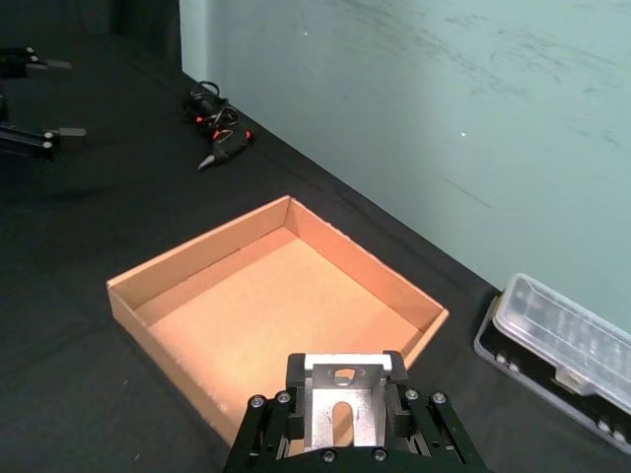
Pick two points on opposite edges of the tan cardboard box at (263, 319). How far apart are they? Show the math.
True size ≈ 21.3 cm
Opposite edges: (162, 368), (383, 263)
Size in pixels = sqrt((383 - 162)^2 + (368 - 263)^2) = 245 px
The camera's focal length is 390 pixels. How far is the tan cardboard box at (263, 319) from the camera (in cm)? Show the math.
Depth = focal length * true size / size in pixels = 390 * 21.3 / 245 = 33.9 cm
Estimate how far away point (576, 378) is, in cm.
32.2
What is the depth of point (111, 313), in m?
0.31
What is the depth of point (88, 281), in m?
0.33
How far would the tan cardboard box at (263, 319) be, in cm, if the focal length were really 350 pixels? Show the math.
Depth = focal length * true size / size in pixels = 350 * 21.3 / 245 = 30.4 cm
